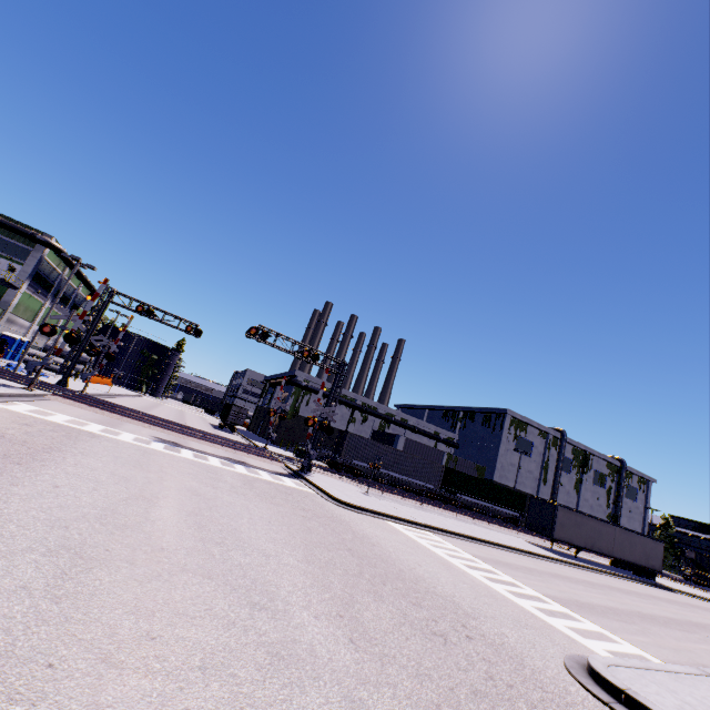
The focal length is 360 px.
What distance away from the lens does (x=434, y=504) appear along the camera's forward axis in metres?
35.5

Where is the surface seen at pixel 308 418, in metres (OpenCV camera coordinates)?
(-3.26, 4.52, 25.17)

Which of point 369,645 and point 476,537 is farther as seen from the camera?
point 476,537

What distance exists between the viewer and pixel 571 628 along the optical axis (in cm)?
996

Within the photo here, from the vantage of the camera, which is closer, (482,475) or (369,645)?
(369,645)

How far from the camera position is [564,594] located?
1436cm

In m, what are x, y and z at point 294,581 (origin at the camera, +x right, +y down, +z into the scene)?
(-1.17, 4.39, 6.87)

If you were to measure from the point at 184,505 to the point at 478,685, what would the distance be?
7.57 m

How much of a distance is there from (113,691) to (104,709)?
0.68 feet

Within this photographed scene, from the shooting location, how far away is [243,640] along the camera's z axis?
4551 mm

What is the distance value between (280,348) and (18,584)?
75.4 ft

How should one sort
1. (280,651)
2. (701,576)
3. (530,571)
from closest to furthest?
(280,651)
(530,571)
(701,576)

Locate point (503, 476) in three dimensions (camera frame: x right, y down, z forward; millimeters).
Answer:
(22189, 18200, 53188)

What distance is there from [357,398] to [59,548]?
4912 centimetres

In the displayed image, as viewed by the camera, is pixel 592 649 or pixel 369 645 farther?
pixel 592 649

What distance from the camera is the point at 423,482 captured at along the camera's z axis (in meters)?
37.7

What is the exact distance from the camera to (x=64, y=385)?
92.5 ft

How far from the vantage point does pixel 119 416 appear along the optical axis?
74.4ft

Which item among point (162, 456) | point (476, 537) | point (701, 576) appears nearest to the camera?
point (162, 456)

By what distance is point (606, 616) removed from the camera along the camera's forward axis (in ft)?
42.3

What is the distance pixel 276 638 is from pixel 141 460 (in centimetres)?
1042

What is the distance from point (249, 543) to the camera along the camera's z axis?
8.15 metres

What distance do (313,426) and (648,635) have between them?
1901cm
